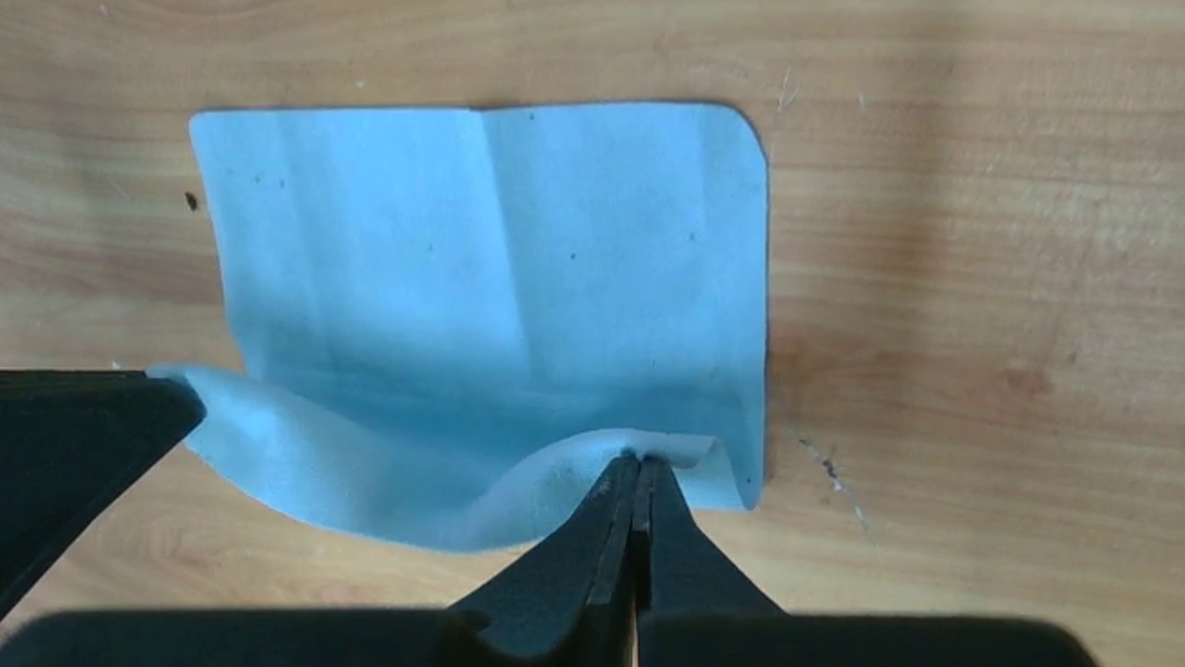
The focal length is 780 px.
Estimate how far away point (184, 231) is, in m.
0.19
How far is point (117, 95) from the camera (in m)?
0.18
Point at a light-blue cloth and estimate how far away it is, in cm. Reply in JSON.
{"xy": [495, 264], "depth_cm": 16.9}
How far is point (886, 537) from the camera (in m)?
0.16
